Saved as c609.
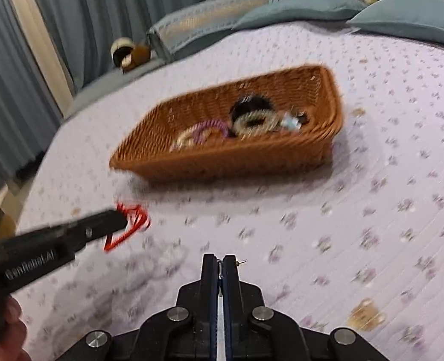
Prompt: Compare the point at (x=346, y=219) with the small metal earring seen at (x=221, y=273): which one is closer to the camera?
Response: Weighing the point at (x=346, y=219) against the small metal earring seen at (x=221, y=273) for camera distance, the nearer is the small metal earring seen at (x=221, y=273).

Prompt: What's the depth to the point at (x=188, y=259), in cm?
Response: The camera sees the point at (x=188, y=259) at a depth of 22.8 cm.

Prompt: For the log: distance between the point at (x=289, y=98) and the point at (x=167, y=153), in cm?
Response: The 3D distance between the point at (x=289, y=98) and the point at (x=167, y=153) comes to 20.0 cm.

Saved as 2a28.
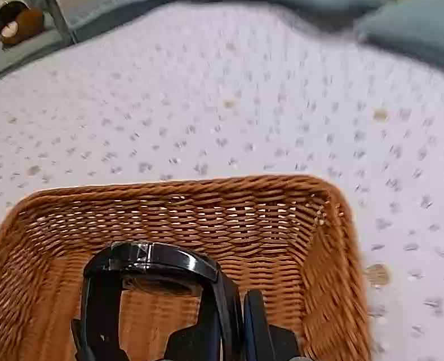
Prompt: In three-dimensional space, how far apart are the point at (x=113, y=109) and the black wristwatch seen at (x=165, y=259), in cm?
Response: A straight line from the point at (x=113, y=109) to the black wristwatch seen at (x=165, y=259) would be 46.4 cm long.

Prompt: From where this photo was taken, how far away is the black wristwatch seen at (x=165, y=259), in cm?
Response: Measured from the camera, the black wristwatch seen at (x=165, y=259) is 10.9 cm away.

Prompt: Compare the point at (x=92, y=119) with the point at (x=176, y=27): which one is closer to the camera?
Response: Between the point at (x=92, y=119) and the point at (x=176, y=27), the one that comes first in depth is the point at (x=92, y=119).

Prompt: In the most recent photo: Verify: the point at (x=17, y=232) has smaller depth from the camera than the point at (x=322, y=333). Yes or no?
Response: no

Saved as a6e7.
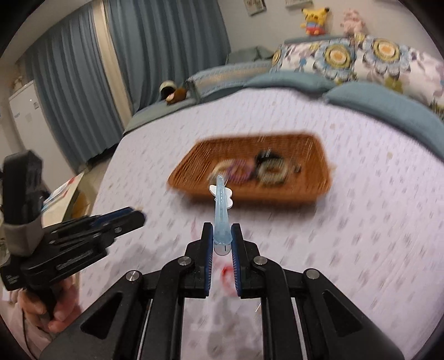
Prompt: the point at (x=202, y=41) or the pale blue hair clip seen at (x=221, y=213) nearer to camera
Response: Of the point at (x=202, y=41) and the pale blue hair clip seen at (x=221, y=213), the lower depth value goes to the pale blue hair clip seen at (x=221, y=213).

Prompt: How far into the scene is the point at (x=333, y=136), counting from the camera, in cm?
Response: From where the picture was taken, the point at (x=333, y=136) is about 42.3 cm away.

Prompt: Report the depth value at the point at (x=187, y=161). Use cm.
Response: From the viewpoint of this photo, the point at (x=187, y=161) is 36.6 cm away.

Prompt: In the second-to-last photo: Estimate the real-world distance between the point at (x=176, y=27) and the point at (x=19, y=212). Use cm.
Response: The point at (x=176, y=27) and the point at (x=19, y=212) sit about 66.2 cm from each other.

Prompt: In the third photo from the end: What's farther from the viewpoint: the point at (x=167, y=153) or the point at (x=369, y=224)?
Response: Ranking the point at (x=167, y=153) and the point at (x=369, y=224) by depth, the farther comes out as the point at (x=167, y=153).

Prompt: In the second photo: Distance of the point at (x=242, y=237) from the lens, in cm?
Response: From the lens, the point at (x=242, y=237) is about 27.0 cm away.

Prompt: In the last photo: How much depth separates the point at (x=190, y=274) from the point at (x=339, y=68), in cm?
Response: The front-to-back separation from the point at (x=190, y=274) back to the point at (x=339, y=68) is 52.1 cm.

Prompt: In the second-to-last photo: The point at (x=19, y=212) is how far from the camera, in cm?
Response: The point at (x=19, y=212) has a depth from the camera of 27.9 cm.

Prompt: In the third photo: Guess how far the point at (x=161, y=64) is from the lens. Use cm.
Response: The point at (x=161, y=64) sits 176.2 cm from the camera.

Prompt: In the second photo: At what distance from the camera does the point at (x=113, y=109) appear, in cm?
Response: Along the camera's viewing axis, the point at (x=113, y=109) is 52.3 cm out.

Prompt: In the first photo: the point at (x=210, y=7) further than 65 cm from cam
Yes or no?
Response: yes

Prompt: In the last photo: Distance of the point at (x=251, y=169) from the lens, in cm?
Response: The point at (x=251, y=169) is at a depth of 33.1 cm.

